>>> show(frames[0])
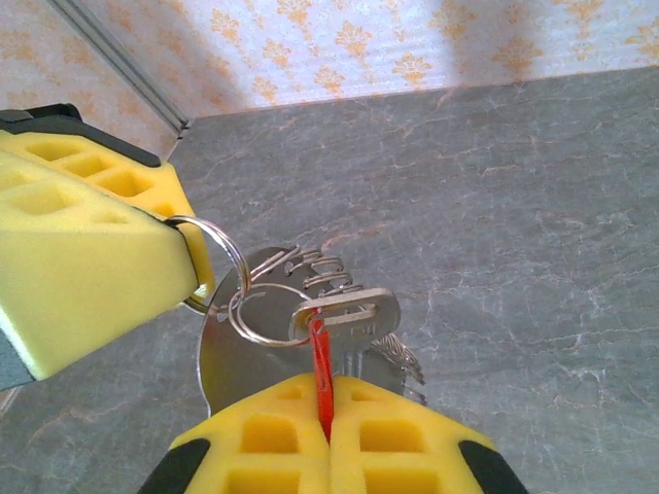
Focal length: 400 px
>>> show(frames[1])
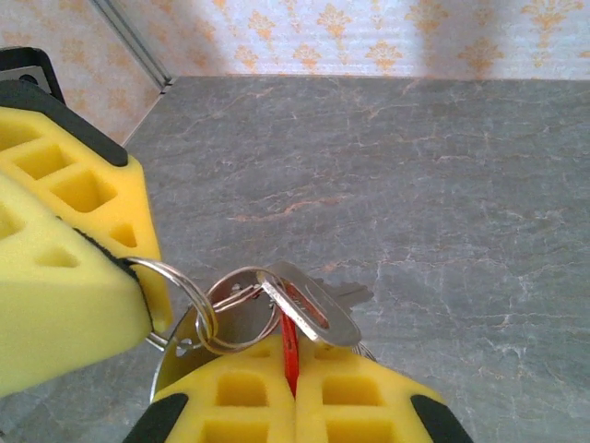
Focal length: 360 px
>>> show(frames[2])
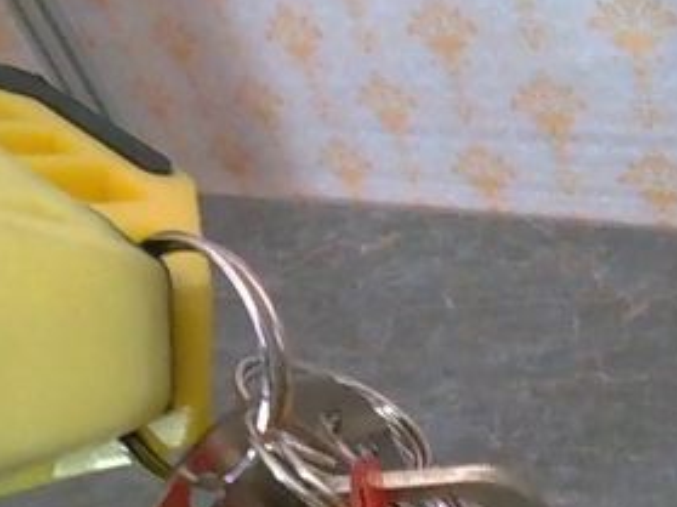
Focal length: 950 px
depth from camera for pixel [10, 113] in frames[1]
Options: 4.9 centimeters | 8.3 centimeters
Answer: 8.3 centimeters
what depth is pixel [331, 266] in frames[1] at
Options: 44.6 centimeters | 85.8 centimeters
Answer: 44.6 centimeters
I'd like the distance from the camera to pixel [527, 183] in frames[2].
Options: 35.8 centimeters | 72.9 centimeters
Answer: 72.9 centimeters
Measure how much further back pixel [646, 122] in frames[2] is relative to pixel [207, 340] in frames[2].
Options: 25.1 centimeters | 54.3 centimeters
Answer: 54.3 centimeters
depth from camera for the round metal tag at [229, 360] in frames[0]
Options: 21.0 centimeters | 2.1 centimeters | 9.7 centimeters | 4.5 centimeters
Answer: 9.7 centimeters
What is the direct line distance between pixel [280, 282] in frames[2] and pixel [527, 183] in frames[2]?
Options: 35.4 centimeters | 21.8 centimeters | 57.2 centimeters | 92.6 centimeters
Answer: 21.8 centimeters
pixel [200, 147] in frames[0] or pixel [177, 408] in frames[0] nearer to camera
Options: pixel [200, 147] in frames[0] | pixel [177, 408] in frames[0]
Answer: pixel [177, 408] in frames[0]
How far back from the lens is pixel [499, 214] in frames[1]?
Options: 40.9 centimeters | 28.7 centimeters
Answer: 40.9 centimeters
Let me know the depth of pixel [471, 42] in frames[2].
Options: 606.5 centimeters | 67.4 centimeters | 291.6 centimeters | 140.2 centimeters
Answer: 67.4 centimeters
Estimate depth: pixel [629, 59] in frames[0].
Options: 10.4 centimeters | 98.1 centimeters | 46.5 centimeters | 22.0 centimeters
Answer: 46.5 centimeters
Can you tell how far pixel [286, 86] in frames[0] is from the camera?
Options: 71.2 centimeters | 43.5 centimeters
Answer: 71.2 centimeters
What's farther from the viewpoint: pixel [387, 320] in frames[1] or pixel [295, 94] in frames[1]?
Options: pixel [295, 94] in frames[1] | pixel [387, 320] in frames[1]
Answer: pixel [295, 94] in frames[1]
